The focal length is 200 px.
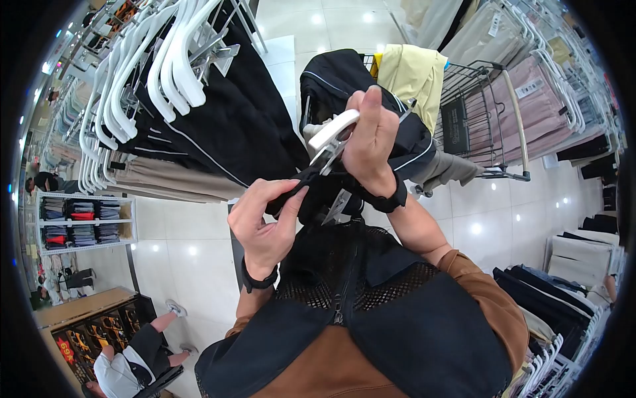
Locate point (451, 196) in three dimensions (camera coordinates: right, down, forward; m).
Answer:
(1.025, -0.031, 1.385)

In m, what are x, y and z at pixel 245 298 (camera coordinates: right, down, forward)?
(-0.134, 0.170, 0.306)

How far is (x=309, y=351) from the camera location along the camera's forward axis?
0.161 metres

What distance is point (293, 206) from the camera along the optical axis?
0.224 meters

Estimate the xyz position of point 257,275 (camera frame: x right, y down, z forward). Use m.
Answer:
(-0.087, 0.100, 0.252)

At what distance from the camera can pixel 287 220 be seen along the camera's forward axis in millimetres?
221

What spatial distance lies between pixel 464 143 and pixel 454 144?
2.21 inches

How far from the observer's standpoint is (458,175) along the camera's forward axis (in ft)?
1.986

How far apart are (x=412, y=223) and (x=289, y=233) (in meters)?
0.187

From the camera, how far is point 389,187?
0.247 m

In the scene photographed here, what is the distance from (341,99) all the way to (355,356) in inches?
29.37

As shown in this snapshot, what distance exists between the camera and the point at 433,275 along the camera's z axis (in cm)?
22.9

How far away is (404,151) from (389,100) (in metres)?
0.281

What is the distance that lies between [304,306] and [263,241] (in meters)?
0.103

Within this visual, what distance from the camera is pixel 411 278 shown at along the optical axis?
0.780 feet

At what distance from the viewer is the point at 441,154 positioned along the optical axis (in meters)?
0.565

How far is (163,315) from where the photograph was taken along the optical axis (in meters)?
1.451
